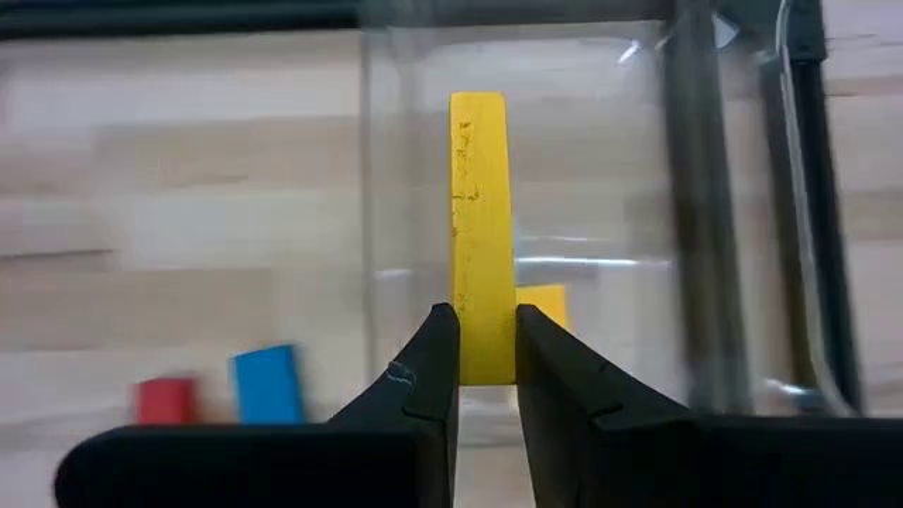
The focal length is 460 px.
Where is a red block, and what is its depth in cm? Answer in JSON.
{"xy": [167, 404], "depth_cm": 24.2}
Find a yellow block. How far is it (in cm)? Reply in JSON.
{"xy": [481, 242], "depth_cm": 11.0}
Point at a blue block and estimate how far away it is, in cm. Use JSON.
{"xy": [264, 371], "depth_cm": 24.1}
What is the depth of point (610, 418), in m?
0.059
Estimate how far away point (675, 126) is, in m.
0.259
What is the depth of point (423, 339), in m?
0.085
